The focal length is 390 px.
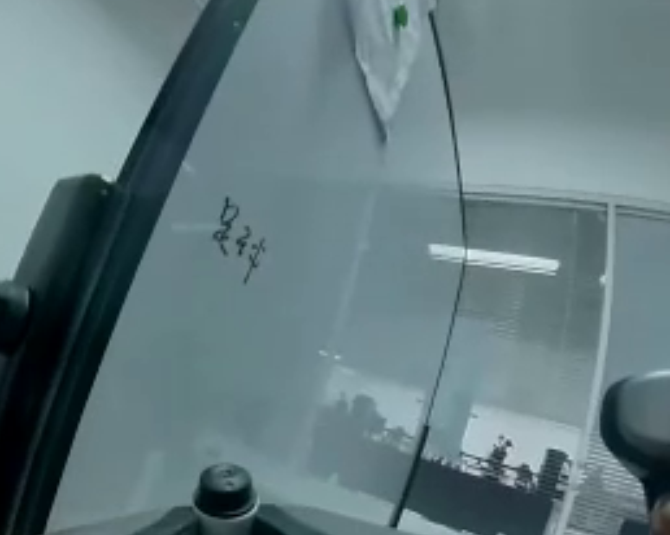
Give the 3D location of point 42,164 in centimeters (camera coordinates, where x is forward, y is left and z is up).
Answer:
(164.0, 145.6, 58.2)

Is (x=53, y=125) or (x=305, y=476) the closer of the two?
(x=305, y=476)

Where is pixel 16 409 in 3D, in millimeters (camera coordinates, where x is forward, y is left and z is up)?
(94, 102, -45)

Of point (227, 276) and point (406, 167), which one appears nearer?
point (227, 276)

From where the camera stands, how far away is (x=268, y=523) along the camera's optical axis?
0.09 metres

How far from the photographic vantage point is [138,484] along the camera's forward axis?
153mm

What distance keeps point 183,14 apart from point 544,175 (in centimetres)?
245.3

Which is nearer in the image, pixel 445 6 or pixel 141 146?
pixel 141 146

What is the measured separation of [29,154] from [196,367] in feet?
6.88

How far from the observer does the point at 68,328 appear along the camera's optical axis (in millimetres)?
110

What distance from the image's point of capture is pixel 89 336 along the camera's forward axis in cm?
12.0

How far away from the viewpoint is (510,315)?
5.793ft

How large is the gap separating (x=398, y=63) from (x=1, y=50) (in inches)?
80.87

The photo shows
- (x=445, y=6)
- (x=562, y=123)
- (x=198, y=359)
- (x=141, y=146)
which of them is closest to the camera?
(x=141, y=146)

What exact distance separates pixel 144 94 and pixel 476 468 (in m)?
2.69

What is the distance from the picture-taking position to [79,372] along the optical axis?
0.12 meters

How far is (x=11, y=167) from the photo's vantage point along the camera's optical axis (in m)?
1.49

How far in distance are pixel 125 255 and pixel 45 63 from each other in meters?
2.27

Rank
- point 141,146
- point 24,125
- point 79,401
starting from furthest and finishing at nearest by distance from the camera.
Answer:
point 24,125 > point 141,146 > point 79,401

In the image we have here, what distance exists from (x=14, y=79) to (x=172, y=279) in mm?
2162

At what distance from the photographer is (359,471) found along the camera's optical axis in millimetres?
539

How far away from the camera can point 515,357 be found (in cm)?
168.4

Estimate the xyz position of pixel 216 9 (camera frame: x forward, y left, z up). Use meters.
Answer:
(0.176, 0.052, 0.132)
